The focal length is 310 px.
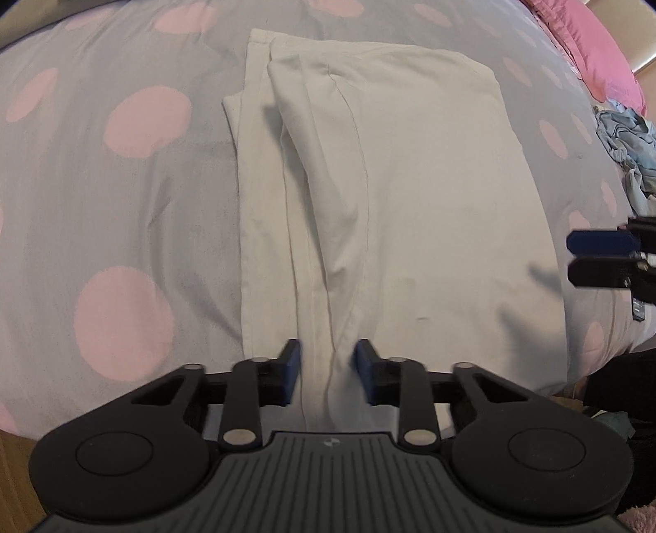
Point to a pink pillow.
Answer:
(597,44)

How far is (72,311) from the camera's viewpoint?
0.14 metres

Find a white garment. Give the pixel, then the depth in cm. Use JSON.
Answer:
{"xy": [412, 197], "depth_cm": 20.2}

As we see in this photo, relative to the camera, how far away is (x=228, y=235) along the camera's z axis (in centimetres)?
18.2

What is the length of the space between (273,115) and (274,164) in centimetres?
4.5

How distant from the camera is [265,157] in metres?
0.19

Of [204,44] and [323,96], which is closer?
[323,96]

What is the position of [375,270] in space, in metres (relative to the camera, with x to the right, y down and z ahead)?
(0.027, 0.002, 0.176)

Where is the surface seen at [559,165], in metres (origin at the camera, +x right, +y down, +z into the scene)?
(0.309, -0.139, 0.313)

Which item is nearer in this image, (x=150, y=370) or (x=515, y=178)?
(x=150, y=370)

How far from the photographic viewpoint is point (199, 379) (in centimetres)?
8.1

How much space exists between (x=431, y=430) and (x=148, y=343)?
0.16 metres

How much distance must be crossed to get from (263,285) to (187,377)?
94mm

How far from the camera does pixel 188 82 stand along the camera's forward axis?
0.20 metres

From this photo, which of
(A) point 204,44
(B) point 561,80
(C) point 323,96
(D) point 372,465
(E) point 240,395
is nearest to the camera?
(D) point 372,465

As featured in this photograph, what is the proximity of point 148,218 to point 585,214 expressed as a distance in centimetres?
48.3

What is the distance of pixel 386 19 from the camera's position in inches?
11.45

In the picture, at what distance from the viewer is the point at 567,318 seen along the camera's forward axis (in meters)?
0.25

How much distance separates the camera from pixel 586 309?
0.27 meters
